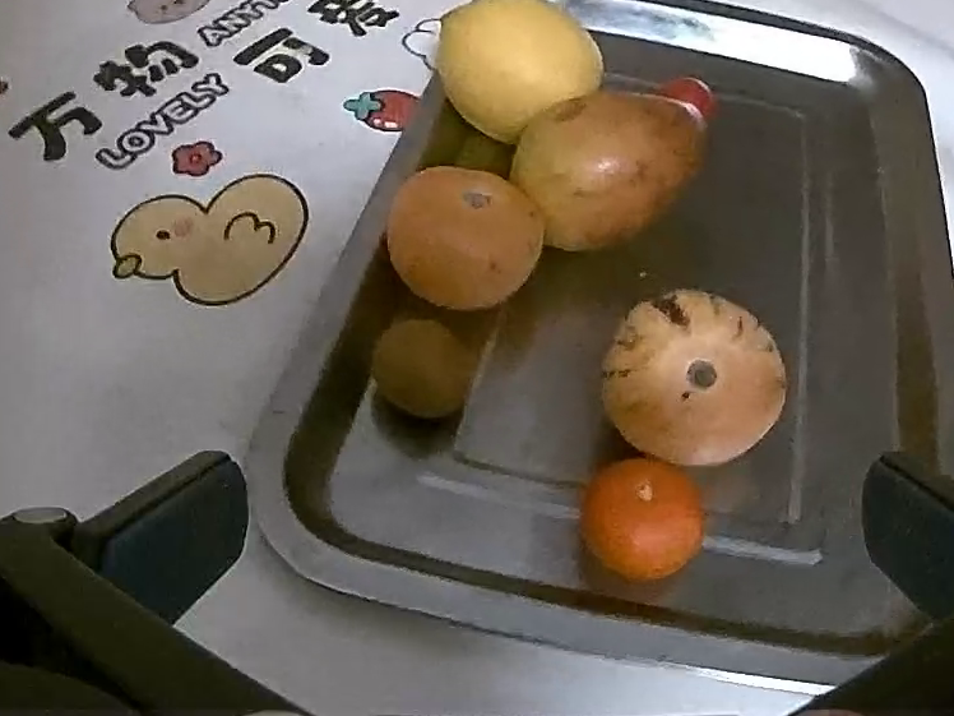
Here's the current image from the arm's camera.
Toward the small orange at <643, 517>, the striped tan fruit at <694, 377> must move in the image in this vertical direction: down.
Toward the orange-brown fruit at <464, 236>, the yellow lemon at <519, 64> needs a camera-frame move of 0.015 meters to the left, 0.061 meters down and 0.050 meters back.
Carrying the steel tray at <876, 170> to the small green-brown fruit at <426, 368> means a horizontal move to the left in the frame.
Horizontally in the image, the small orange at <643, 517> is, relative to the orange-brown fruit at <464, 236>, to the right.
